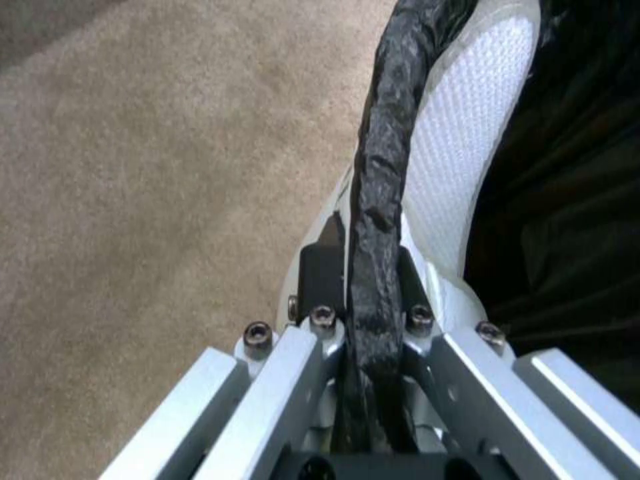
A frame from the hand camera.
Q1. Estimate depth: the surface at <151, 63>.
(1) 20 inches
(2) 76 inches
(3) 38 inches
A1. 1

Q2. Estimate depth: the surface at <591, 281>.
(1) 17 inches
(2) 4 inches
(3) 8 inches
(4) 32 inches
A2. 3

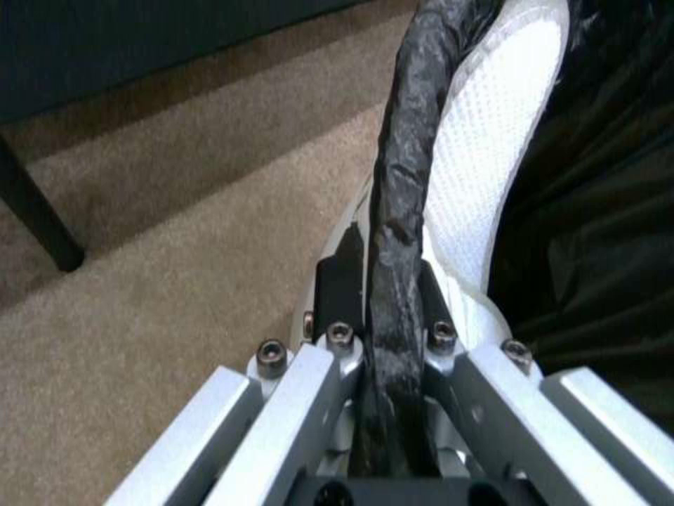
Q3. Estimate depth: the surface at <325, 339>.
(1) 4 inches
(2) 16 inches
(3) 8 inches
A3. 1

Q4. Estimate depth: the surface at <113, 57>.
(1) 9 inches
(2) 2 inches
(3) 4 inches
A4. 1

